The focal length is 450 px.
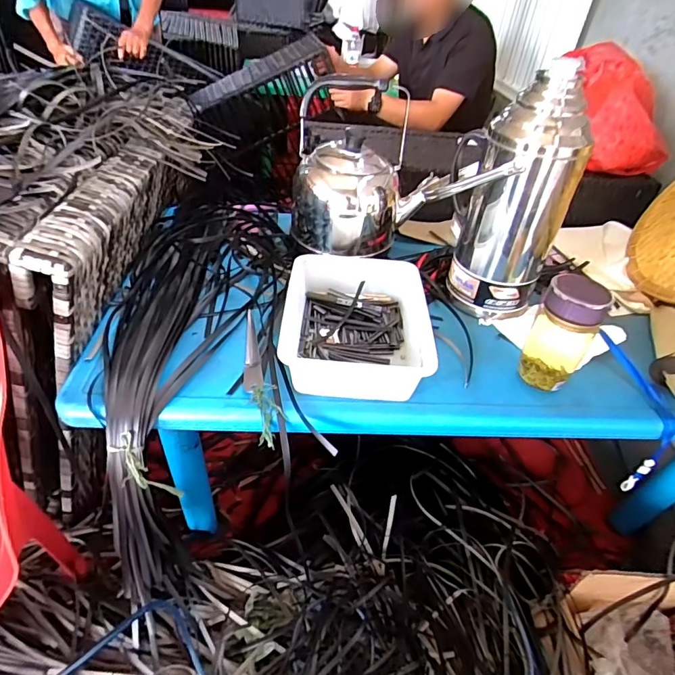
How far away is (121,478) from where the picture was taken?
0.57 meters

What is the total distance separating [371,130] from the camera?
1195 mm

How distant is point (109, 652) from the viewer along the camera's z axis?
2.398ft

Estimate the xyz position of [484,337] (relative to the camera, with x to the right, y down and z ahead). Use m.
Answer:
(0.246, -0.001, 0.752)

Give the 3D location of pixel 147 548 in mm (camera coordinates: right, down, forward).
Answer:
(-265, 295, 628)

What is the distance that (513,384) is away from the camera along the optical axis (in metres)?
0.67

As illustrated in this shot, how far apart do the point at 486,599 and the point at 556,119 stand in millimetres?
815

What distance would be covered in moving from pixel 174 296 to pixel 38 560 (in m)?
0.60

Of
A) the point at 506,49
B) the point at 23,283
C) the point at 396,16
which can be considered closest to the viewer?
the point at 23,283

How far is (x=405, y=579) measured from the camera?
2.855ft

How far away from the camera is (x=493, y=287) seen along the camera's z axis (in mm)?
758

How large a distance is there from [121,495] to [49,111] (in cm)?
64.2

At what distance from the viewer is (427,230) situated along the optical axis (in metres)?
1.02

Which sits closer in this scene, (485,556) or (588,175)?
(485,556)

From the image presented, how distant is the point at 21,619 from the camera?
766 millimetres

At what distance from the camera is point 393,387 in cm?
62.5

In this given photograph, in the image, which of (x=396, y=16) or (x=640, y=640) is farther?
(x=396, y=16)

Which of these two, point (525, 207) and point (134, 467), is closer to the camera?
point (134, 467)

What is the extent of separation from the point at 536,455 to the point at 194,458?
0.86 meters

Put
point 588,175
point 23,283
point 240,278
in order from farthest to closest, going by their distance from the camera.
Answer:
point 588,175 > point 240,278 > point 23,283

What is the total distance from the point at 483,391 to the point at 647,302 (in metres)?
0.42

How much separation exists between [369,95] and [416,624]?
4.752 ft

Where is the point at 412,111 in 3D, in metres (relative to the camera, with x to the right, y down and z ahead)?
(0.248, -0.750, 1.489)
